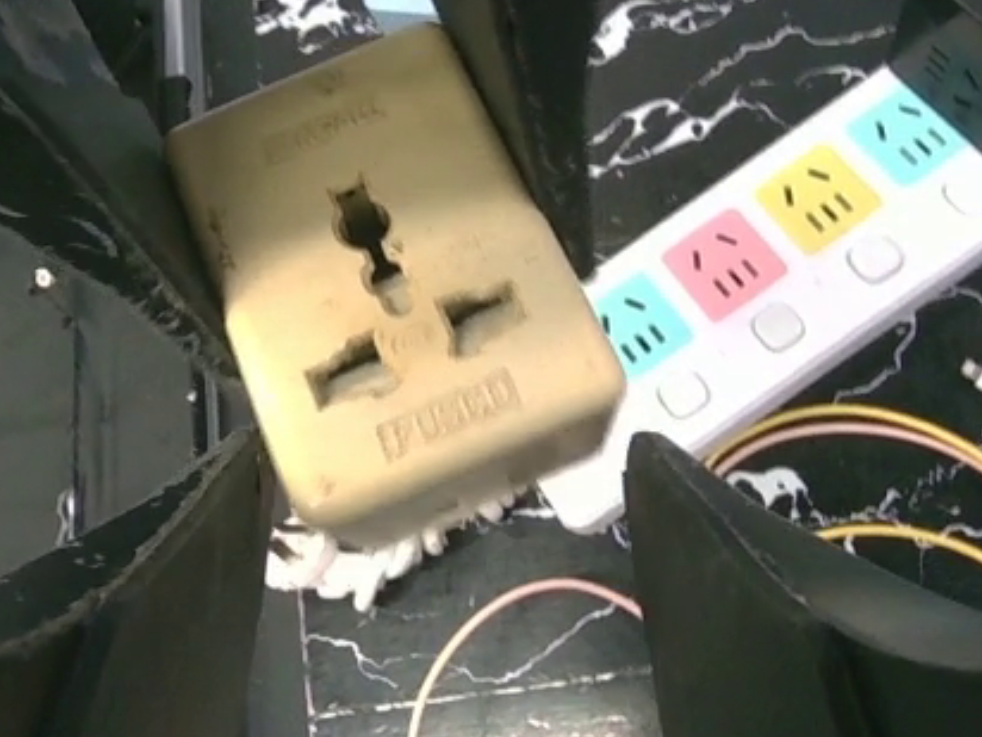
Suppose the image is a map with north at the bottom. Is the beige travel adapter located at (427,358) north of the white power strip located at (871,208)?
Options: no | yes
yes
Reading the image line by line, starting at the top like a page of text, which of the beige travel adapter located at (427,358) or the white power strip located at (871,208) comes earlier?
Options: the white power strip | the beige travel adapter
the white power strip
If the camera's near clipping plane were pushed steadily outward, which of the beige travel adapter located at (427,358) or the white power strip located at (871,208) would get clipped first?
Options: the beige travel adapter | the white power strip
the beige travel adapter
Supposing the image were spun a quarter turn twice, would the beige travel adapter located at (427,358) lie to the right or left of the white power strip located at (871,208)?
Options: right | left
right
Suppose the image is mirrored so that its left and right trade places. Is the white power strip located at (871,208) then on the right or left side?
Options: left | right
left
